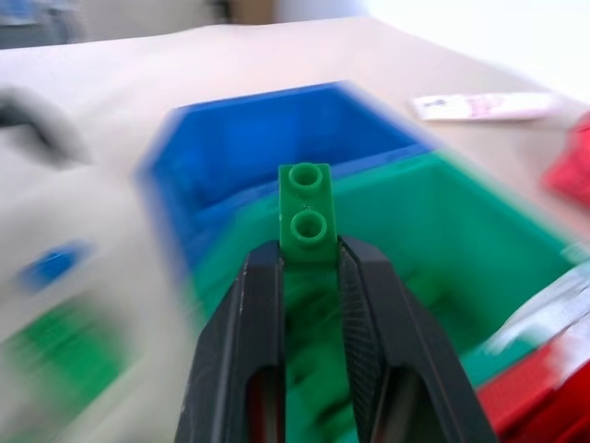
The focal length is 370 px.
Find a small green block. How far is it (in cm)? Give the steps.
Pixel: (306, 202)
Endpoints: (280, 214), (334, 213)
Span in pixels = √((334 - 280)² + (214 - 213)²) = 54 px
Actual span ≈ 1.5 cm
Distance from the camera = focal length · actual span / span in pixels = 370 · 1.5 / 54 = 10.3 cm
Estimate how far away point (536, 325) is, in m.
0.14
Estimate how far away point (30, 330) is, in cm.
19.2
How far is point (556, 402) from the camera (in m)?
0.15
